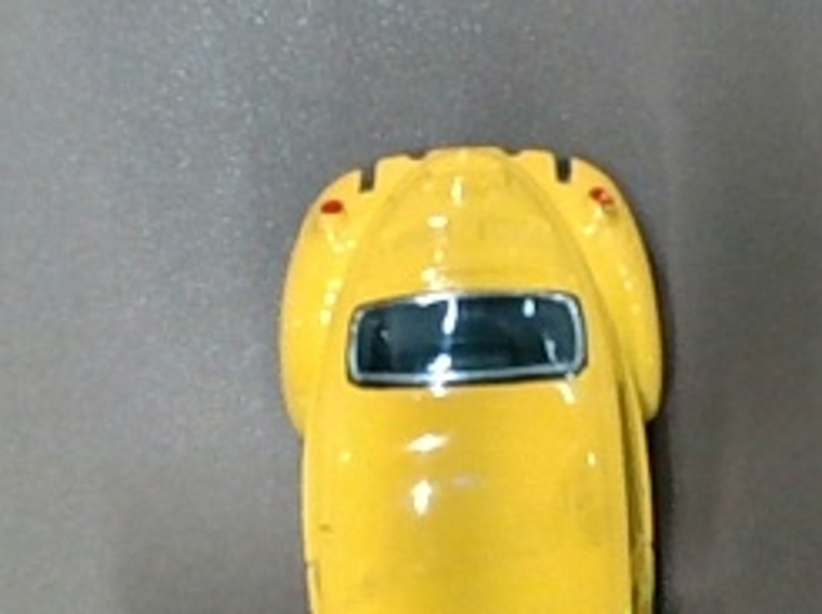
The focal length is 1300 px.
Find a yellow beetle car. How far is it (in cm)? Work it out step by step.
Location: (469, 322)
Edge pixels: (309, 560), (649, 560)
Size in the image = 649 - 309 = 340 px
True size ≈ 4.0 cm
Distance = focal length · true size / size in the image = 1300 · 4.0 / 340 = 15.3 cm
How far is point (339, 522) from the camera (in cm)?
14.6
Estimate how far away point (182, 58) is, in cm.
17.3
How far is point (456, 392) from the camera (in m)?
0.147
